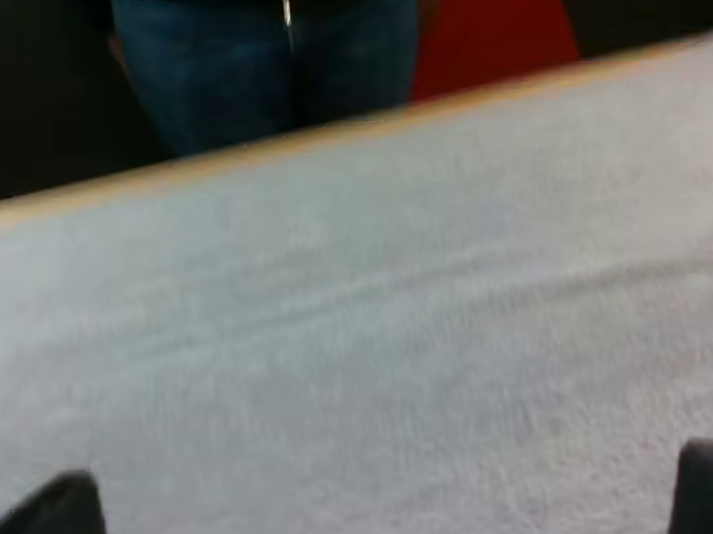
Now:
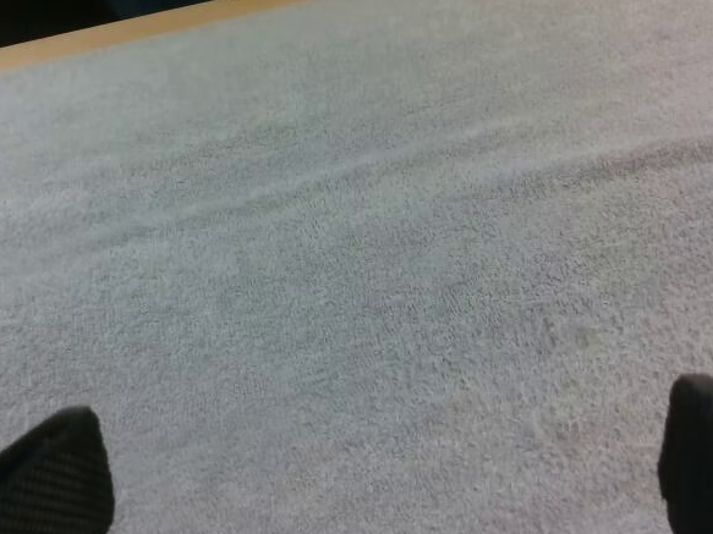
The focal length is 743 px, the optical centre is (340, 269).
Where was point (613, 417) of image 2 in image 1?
[576, 493]
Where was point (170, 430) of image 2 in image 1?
[209, 505]
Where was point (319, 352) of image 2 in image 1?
[334, 440]
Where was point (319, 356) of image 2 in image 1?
[334, 443]
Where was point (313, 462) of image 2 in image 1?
[326, 531]
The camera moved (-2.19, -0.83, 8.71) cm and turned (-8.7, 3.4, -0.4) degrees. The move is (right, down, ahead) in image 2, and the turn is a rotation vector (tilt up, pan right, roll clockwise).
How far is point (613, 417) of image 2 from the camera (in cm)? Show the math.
Match in image 1: (576, 493)
Lens distortion: small
Corrected for the turn = (576, 493) rotated by (8.7, -3.4, 0.4) degrees = (520, 373)
Disparity in x = 520 - 613 = -93 px
Pixels from centre = 520 - 340 = 180 px
Depth = (focal length * move right - pixels from centre * move ahead) / disparity = (743 * (-2.19) - 180 * 8.71) / (-93) = (-1627.17 - 1567.8) / (-93) = -3194.97 / (-93) = 34.4 cm
